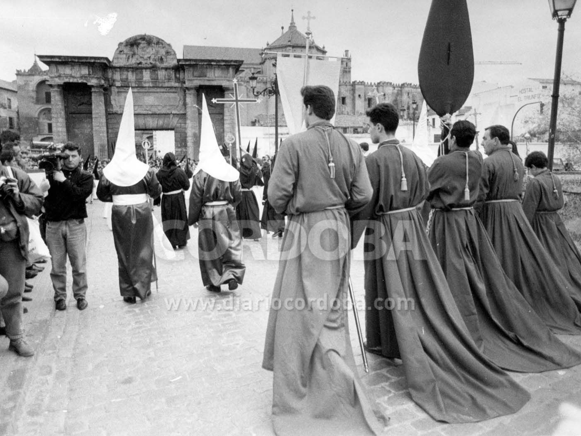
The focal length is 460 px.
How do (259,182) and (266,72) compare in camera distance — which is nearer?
(259,182)

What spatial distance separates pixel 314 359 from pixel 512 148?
15.1ft

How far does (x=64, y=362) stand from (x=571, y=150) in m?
22.8

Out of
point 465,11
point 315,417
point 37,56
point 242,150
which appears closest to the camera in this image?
point 315,417

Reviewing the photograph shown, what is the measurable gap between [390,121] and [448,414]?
2.30m

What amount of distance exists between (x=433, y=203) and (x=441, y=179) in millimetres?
274

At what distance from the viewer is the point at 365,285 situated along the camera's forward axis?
4113 mm

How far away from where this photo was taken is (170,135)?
35002 millimetres

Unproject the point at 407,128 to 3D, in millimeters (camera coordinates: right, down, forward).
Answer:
(12206, -9303, 48629)

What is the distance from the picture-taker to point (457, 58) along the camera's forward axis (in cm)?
459

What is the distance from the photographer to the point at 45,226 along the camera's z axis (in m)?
6.30

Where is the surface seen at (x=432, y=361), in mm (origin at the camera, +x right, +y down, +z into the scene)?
(1075, 1088, 3531)

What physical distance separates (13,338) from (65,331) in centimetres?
74

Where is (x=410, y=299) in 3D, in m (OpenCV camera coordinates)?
(0.97, 0.66, 3.76)

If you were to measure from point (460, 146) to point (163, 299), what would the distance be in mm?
4323

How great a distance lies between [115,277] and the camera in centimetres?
762

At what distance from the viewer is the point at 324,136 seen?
3.38 meters

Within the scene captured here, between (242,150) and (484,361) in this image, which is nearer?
(484,361)

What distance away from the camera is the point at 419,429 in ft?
10.3

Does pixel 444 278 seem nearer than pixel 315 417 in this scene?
No

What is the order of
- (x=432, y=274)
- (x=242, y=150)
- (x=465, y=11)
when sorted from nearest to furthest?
(x=432, y=274) → (x=465, y=11) → (x=242, y=150)

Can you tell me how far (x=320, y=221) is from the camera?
3.35 metres

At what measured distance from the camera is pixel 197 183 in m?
6.57
